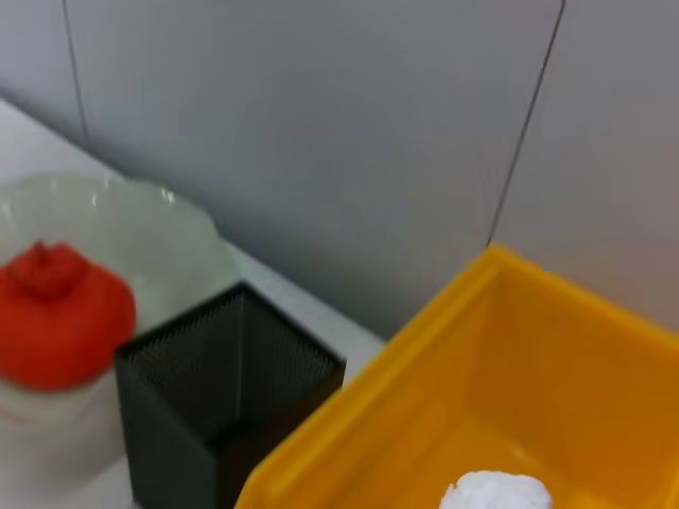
Question: Point to a grey wall. (Use "skip" if it's out of view.)
Answer: (318,128)

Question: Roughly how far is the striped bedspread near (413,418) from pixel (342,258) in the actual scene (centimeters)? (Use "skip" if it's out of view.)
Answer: skip

Question: I'd like the distance from the camera to pixel (372,244). (in centimeters)
Answer: 45.5 centimeters

Question: What's the range from the camera to pixel (579,118) (centimeters)?
Answer: 33.0 centimeters

